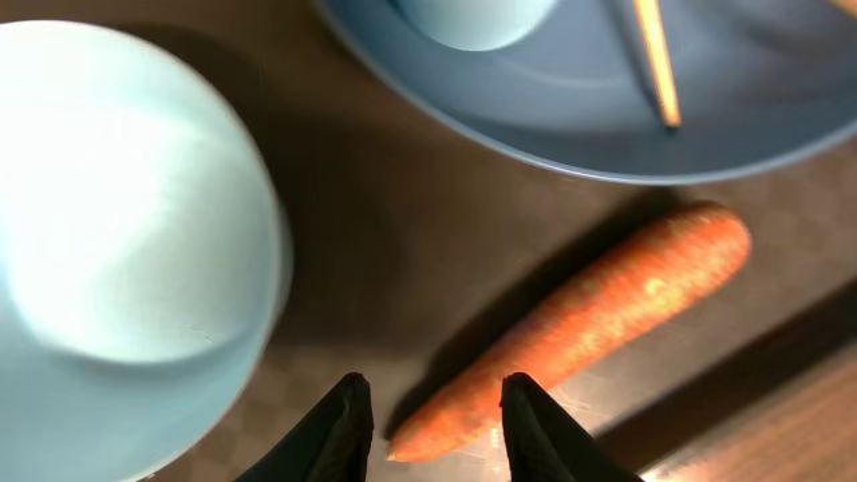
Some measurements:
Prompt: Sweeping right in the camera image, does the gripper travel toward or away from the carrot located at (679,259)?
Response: toward

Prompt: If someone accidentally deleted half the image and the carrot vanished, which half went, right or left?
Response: right

